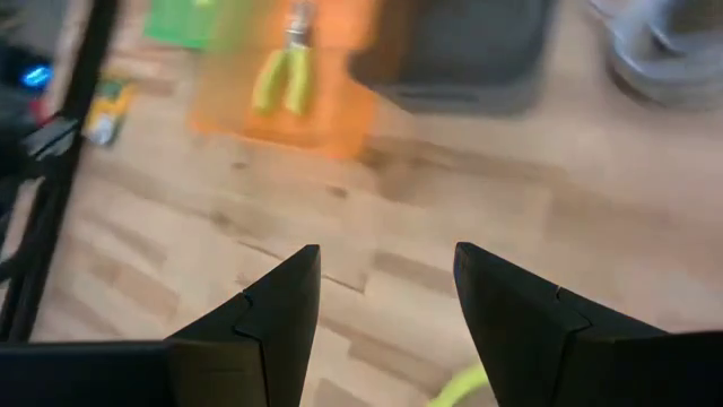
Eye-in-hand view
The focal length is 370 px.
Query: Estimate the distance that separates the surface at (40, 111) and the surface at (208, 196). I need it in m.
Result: Roughly 0.473m
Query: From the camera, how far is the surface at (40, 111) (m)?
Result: Roughly 0.660m
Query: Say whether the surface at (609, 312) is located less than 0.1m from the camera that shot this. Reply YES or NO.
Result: YES
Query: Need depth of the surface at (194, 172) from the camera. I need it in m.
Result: Roughly 0.466m
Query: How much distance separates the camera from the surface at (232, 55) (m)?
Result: Roughly 0.437m
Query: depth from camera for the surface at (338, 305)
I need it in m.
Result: Roughly 0.351m
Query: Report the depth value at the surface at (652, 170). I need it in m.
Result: Roughly 0.250m
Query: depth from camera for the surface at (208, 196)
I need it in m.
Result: Roughly 0.448m
